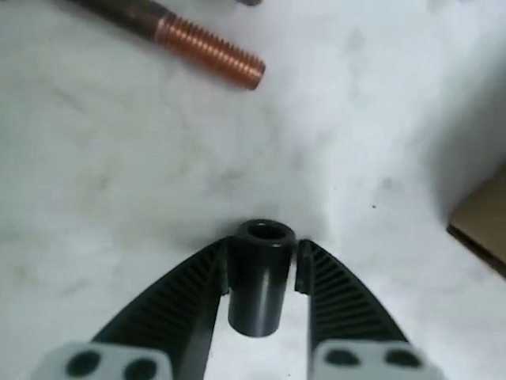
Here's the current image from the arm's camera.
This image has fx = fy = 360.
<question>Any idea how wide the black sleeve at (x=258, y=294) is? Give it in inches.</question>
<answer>0.8 inches</answer>
